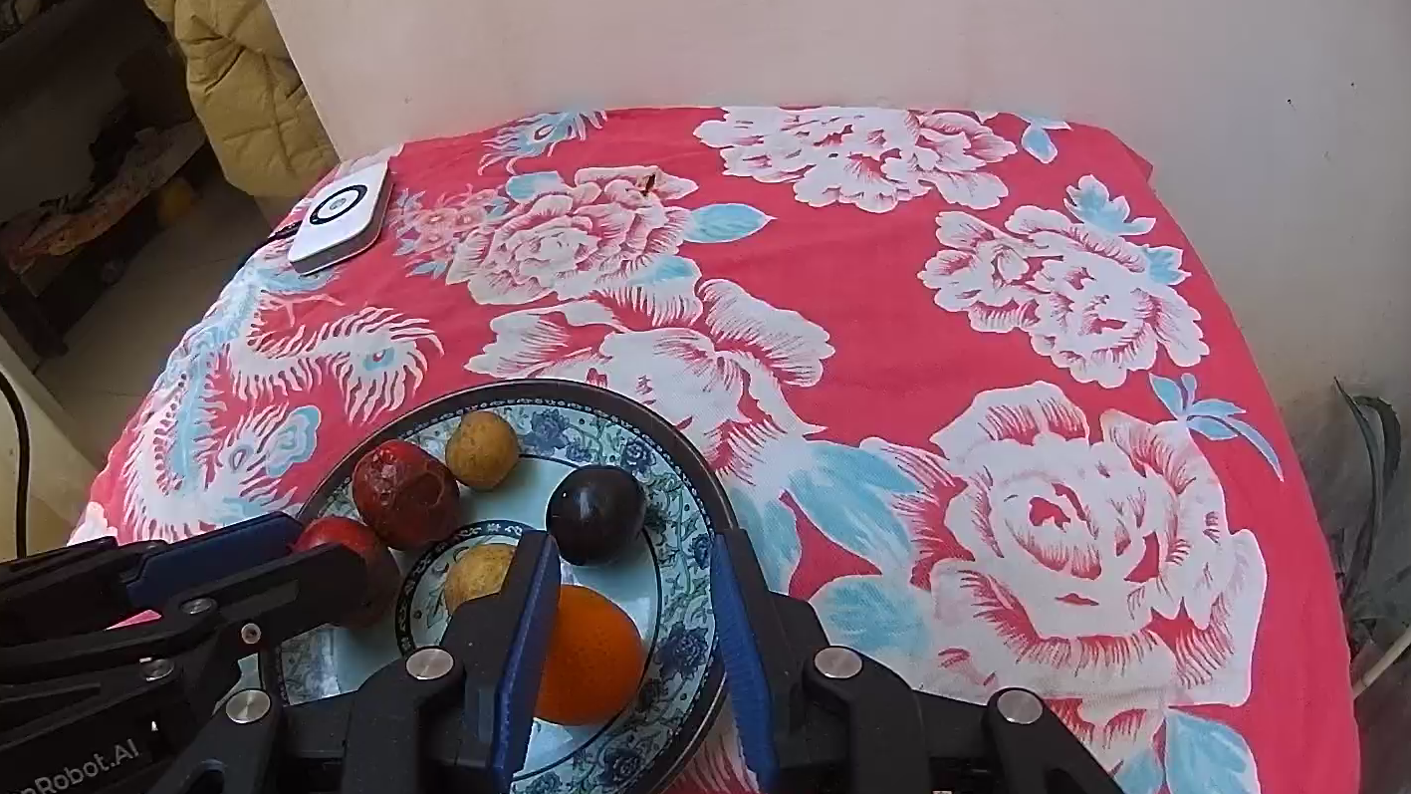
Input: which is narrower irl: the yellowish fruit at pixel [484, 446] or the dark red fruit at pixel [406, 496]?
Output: the yellowish fruit
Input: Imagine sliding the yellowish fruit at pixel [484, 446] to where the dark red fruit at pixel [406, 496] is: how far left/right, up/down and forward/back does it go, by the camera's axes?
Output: left by 0.020 meters, down by 0.013 meters and back by 0.014 meters
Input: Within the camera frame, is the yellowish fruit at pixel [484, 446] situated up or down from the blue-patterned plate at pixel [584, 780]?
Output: up
